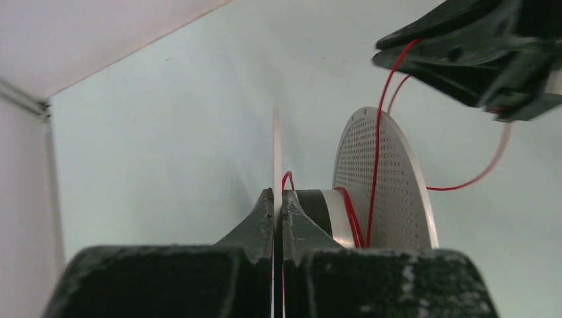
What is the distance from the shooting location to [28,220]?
0.482 m

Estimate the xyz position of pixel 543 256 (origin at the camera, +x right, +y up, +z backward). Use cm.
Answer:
(29.9, -11.1, -32.5)

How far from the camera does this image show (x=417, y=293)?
0.101 ft

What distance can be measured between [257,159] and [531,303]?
1.229 feet

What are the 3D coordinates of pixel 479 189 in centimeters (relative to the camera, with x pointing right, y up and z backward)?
(25.3, -3.9, -36.4)

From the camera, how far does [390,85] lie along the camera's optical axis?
1.467 ft

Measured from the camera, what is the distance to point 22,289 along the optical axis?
42.2 centimetres

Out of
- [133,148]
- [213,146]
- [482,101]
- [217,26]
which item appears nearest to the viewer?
[482,101]

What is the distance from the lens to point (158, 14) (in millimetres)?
575

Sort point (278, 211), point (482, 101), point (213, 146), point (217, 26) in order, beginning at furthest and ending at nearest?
1. point (217, 26)
2. point (213, 146)
3. point (482, 101)
4. point (278, 211)

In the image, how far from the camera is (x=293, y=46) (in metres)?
0.517

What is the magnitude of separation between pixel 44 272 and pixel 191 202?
0.910ft

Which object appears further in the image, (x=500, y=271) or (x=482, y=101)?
(x=500, y=271)

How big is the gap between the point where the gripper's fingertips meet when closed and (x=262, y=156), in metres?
0.298

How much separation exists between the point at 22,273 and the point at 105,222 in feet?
0.450

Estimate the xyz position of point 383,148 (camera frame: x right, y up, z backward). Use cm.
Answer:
(5.7, 0.6, -16.3)

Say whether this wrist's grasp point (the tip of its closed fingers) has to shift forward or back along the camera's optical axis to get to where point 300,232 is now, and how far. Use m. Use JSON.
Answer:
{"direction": "back", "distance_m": 0.063}

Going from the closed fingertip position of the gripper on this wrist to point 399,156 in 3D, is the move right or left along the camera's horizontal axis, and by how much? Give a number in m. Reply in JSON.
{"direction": "right", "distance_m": 0.061}

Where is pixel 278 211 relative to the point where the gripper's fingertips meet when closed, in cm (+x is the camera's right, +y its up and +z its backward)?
(0.0, -0.1, 4.0)

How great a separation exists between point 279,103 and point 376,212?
1.108ft

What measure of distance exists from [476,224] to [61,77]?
0.788 m

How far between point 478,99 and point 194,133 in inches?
16.18

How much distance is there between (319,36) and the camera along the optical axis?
514mm

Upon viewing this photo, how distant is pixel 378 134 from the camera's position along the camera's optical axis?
16.9 cm

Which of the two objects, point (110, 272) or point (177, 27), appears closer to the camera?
point (110, 272)

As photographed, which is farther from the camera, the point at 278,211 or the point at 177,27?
the point at 177,27

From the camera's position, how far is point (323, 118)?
44.8 cm
